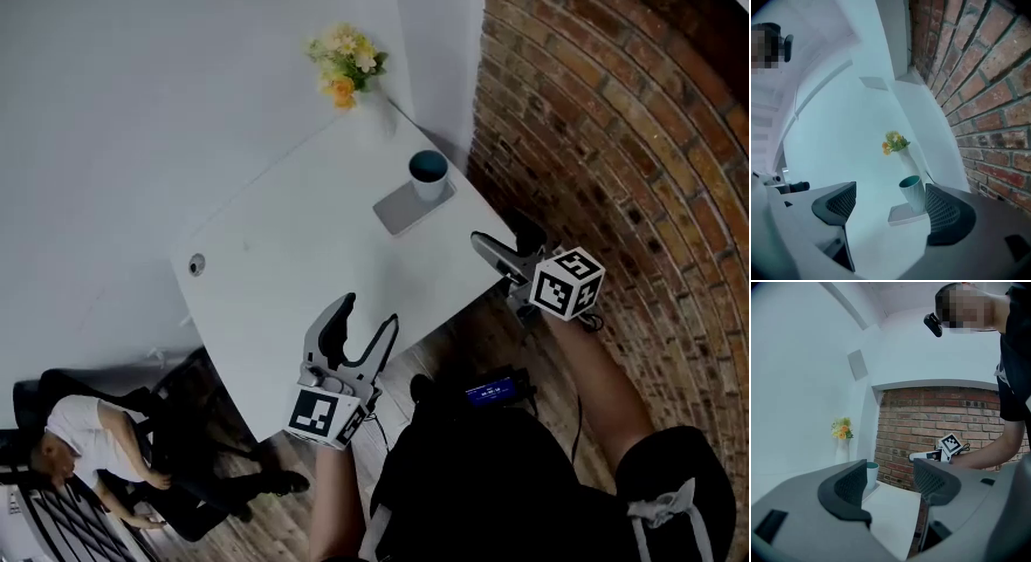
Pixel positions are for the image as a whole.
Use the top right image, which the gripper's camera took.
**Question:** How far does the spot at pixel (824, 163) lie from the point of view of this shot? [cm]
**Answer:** Its depth is about 72.3 cm.

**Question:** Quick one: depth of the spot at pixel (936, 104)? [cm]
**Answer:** About 40.5 cm from the camera.

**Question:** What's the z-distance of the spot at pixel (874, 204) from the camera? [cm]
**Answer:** The depth is 61.9 cm.

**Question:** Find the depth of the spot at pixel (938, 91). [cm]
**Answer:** 34.5 cm, roughly.

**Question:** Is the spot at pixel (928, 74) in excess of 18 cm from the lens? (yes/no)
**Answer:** Yes

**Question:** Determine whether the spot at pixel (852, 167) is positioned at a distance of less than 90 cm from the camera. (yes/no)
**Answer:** Yes

